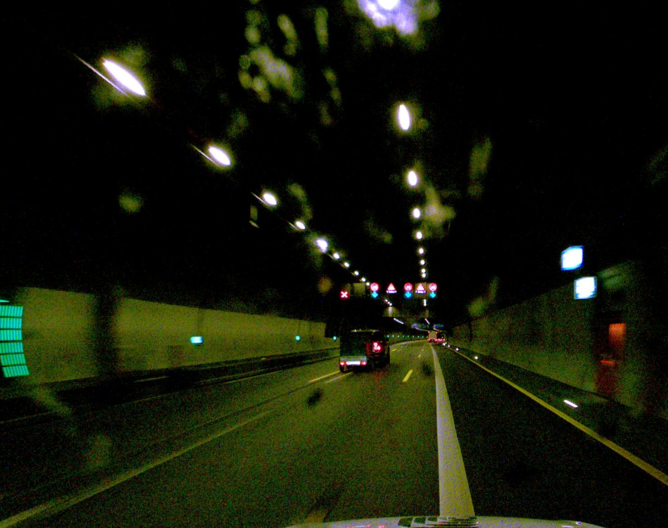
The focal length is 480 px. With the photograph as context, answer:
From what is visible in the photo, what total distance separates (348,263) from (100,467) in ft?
117

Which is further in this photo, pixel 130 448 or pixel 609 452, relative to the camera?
pixel 130 448

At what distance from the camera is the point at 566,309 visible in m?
14.1

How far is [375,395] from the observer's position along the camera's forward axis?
38.7 ft

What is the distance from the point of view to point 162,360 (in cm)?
2377

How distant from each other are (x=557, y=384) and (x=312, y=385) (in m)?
7.42

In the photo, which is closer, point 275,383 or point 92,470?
point 92,470

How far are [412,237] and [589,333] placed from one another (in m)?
19.0

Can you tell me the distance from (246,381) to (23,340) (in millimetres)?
6565

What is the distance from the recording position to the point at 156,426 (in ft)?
29.5

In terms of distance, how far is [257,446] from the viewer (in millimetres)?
6768

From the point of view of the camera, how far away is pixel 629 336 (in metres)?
9.27

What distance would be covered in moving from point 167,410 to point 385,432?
5.51m

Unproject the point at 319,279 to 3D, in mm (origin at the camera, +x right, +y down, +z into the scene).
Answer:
(-1008, 1358, 43102)

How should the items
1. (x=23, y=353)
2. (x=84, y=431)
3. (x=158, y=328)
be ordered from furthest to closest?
1. (x=158, y=328)
2. (x=23, y=353)
3. (x=84, y=431)

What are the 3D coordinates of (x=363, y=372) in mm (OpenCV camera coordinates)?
(1263, 4430, 19883)

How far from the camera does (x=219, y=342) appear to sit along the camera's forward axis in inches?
1184

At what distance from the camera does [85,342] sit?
19423 millimetres

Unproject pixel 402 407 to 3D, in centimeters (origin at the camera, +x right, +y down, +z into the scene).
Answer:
(141, 291, 974)

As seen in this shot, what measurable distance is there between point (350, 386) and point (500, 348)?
17.1m

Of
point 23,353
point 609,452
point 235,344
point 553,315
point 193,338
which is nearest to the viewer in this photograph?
point 609,452

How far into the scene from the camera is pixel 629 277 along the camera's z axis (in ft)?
29.8

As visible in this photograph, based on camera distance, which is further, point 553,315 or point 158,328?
point 158,328
